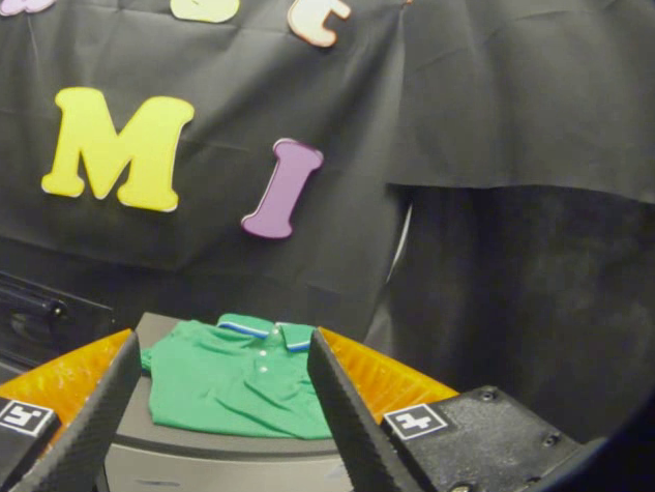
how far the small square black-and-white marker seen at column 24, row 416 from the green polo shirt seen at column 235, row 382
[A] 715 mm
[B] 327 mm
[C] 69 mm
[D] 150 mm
B
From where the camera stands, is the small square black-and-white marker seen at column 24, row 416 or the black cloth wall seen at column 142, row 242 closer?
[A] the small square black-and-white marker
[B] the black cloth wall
A
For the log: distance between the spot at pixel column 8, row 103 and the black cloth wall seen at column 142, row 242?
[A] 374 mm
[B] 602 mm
B
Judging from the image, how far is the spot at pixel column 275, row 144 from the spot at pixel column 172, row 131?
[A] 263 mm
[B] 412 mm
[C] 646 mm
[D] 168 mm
A
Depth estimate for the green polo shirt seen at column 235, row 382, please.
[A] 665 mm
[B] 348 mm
B
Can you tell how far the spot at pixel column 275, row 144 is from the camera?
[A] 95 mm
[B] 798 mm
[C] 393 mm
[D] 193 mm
B
